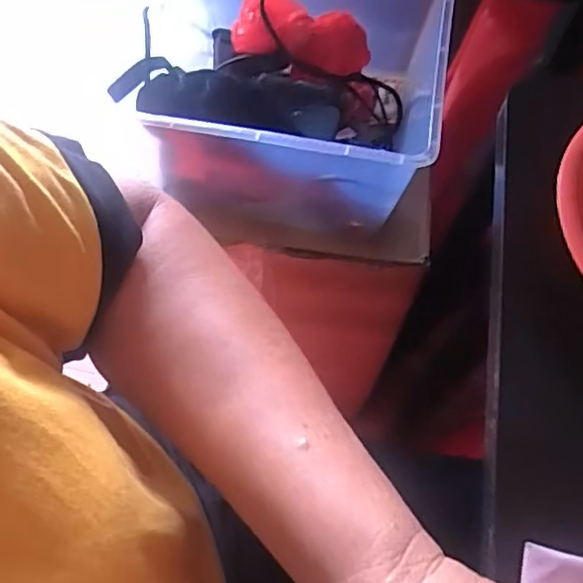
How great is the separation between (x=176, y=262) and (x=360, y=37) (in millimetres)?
514

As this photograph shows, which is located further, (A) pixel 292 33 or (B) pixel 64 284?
(A) pixel 292 33

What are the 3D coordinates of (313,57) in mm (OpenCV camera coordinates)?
(21, -274, 714)

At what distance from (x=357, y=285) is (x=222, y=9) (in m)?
0.389

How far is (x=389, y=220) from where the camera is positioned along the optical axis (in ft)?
2.095

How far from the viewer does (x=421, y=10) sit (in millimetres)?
708

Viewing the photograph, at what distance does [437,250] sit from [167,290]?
0.670 m

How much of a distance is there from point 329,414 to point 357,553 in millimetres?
57

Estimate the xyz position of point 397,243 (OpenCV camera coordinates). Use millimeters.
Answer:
(104, -49, 636)

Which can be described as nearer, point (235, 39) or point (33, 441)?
point (33, 441)

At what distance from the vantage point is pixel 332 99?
649 mm

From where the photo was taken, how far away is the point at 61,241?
23.3cm

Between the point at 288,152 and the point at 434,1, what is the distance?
29.8 cm

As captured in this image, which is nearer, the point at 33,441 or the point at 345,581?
the point at 33,441

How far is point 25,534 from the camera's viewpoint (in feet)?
0.498

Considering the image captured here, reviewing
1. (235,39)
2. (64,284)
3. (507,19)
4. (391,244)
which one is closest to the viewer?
(64,284)

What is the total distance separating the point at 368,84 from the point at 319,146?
10.12 inches

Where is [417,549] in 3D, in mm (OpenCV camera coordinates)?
(40, 84, 202)

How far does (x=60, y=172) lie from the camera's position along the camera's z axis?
9.85 inches

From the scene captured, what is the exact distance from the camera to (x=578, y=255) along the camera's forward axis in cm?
30.2

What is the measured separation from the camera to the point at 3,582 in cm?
14.5

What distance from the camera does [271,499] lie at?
221 mm

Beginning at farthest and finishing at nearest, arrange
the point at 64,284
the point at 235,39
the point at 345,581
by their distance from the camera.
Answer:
the point at 235,39 > the point at 64,284 > the point at 345,581
